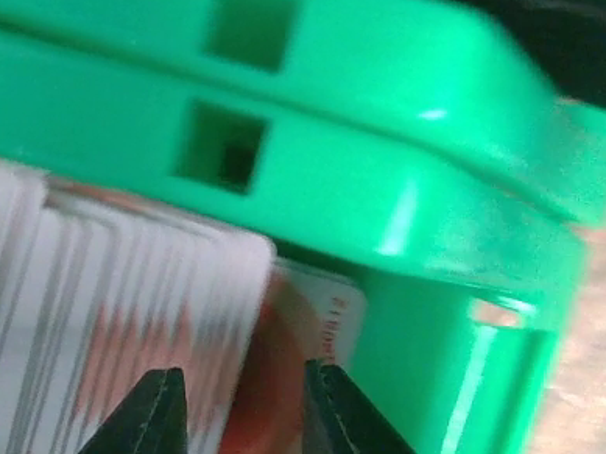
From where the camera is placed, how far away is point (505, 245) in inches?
2.71

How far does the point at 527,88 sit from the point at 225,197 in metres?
0.031

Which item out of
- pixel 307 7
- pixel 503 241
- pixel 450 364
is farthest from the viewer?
pixel 450 364

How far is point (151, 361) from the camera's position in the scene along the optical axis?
0.093m

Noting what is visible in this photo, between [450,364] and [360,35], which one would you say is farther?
[450,364]

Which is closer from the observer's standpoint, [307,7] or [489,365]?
[307,7]

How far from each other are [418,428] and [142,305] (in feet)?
0.142

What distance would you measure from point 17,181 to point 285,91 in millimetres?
54

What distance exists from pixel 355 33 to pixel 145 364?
6.4 centimetres

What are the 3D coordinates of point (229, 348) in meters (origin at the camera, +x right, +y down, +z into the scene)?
(-0.012, 0.019, 0.098)

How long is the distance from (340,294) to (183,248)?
2.7 cm

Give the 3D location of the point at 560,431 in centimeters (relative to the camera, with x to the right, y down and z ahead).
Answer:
(5.3, 4.2, 13.5)

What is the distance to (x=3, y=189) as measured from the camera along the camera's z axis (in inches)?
3.28

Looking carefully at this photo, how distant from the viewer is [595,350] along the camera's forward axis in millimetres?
135

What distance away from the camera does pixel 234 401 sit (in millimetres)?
103

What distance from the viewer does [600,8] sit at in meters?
0.055

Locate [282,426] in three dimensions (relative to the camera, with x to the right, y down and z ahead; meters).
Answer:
(-0.004, 0.033, 0.104)

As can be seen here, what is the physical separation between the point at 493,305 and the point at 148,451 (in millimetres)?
49

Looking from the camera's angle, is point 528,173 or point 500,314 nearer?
point 528,173

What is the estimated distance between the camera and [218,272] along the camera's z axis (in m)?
0.094

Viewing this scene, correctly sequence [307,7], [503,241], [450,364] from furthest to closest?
[450,364] → [503,241] → [307,7]

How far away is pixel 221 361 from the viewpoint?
0.098 meters

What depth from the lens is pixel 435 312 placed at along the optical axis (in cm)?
9.0
